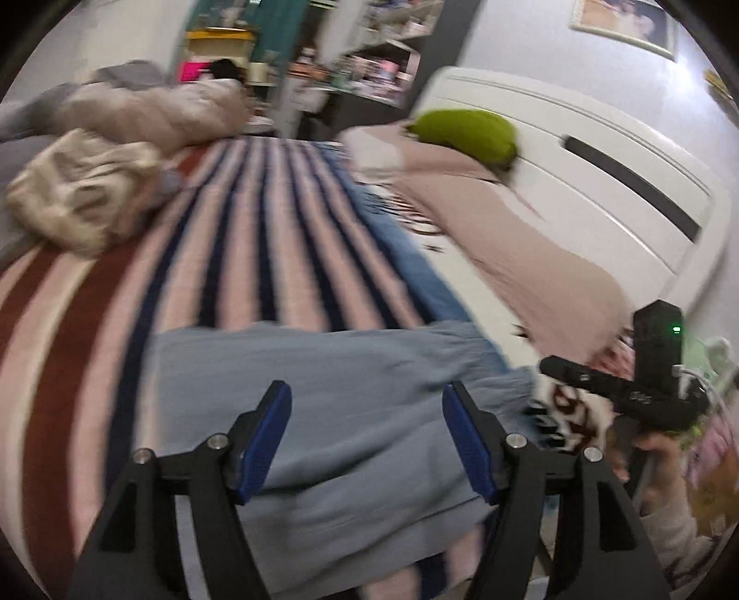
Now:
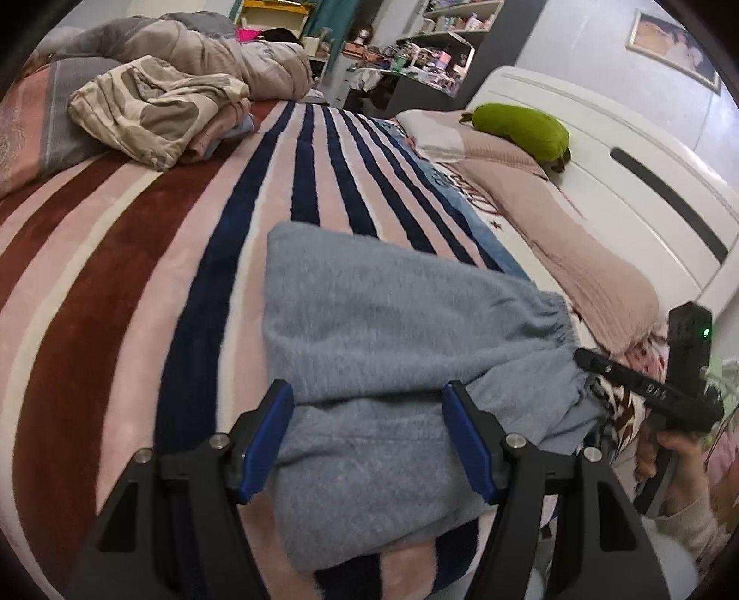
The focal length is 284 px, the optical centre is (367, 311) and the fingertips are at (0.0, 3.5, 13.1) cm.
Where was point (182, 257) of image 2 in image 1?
[102, 362]
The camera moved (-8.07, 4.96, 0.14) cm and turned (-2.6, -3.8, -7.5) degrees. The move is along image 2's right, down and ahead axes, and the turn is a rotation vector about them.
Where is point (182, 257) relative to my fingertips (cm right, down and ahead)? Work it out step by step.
Same point in image 1: (102, 362)
Lens distortion: too large to triangulate
Depth by eye ≈ 18.2 cm
Right of the camera ≈ -14.3 cm
Down from the camera ≈ -4.1 cm
Offset = (right, down, depth) − fingertips = (-14.3, -4.1, 18.2) − (0.0, 3.5, 13.1) = (-14.3, -7.6, 5.1) cm
Between the fingers? no
